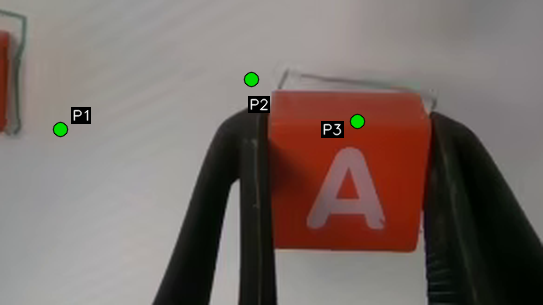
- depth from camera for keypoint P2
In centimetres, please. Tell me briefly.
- The depth of keypoint P2 is 16.3 cm.
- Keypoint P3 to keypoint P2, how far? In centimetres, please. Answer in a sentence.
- The direct distance between keypoint P3 and keypoint P2 works out to 5.9 cm.
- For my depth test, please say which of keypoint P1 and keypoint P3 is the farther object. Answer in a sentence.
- Measured from the camera, the farther of keypoint P1 and keypoint P3 is keypoint P1.
